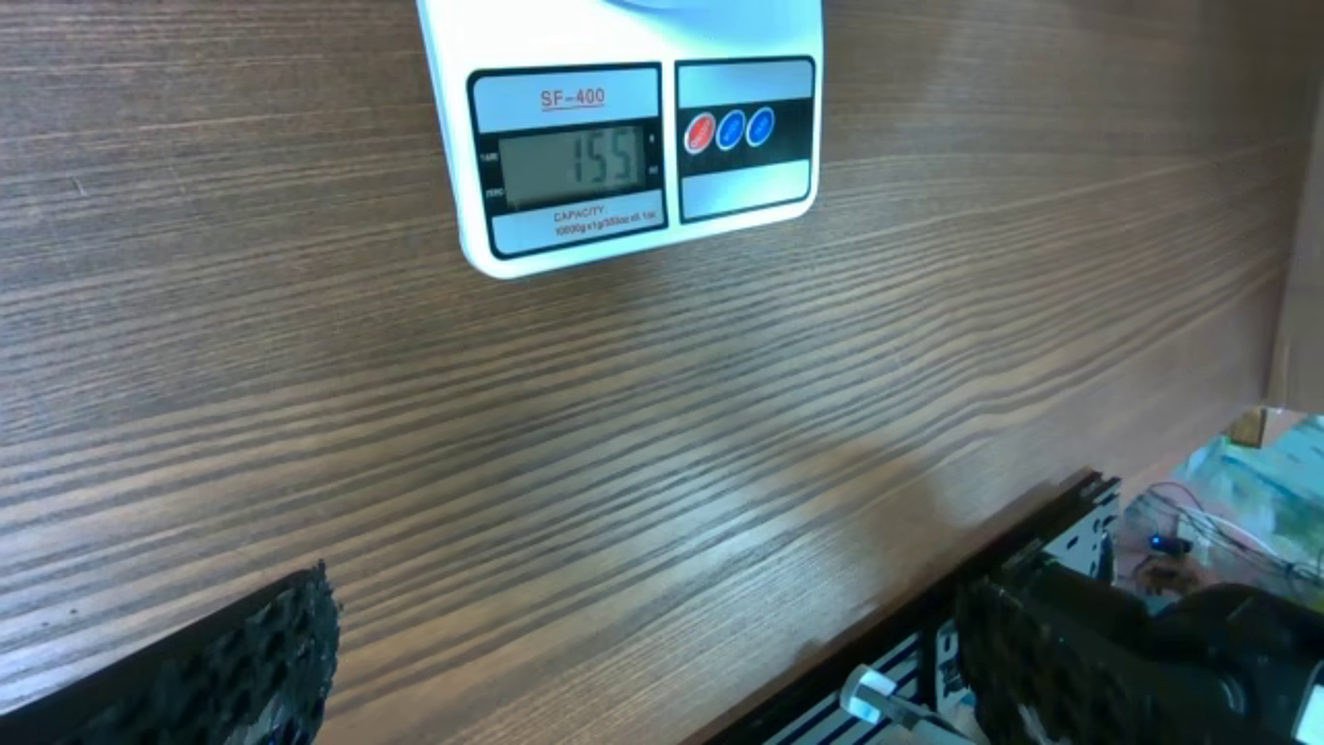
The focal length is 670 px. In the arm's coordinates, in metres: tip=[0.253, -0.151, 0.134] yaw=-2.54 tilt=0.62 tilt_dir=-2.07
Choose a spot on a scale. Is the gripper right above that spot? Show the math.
Scale: at (632, 110)
Where the gripper would land: (414, 400)
Gap right in the image ~ 0.070 m
Gap up in the image ~ 0.094 m
Image right, in the arm's axes = (cos(yaw), sin(yaw)) = (cos(-2.54), sin(-2.54)) = (-0.824, -0.566)
Image up, in the arm's axes = (-sin(yaw), cos(yaw)) = (0.566, -0.824)
Move = gap right * image right + gap up * image up = 0.070 * (-0.824, -0.566) + 0.094 * (0.566, -0.824) = (-0.004, -0.117) m
Goal = tip + move = (0.253, -0.151) + (-0.004, -0.117) = (0.249, -0.268) m
Length of the move = sqrt((-0.004)**2 + (-0.117)**2) = 0.117 m
Lined up (within 0.02 m)? 0.117 >= 0.02, so no
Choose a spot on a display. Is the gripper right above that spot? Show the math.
Display: at (563, 166)
Where the gripper would land: (414, 400)
Gap right in the image ~ 0.046 m
Gap up in the image ~ 0.075 m
Image right, in the arm's axes = (cos(yaw), sin(yaw)) = (cos(-2.54), sin(-2.54)) = (-0.824, -0.566)
Image up, in the arm's axes = (-sin(yaw), cos(yaw)) = (0.566, -0.824)
Move = gap right * image right + gap up * image up = 0.046 * (-0.824, -0.566) + 0.075 * (0.566, -0.824) = (0.005, -0.088) m
Goal = tip + move = (0.253, -0.151) + (0.005, -0.088) = (0.258, -0.239) m
Length of the move = sqrt(0.005**2 + (-0.088)**2) = 0.088 m
Lined up (within 0.02 m)? 0.088 >= 0.02, so no
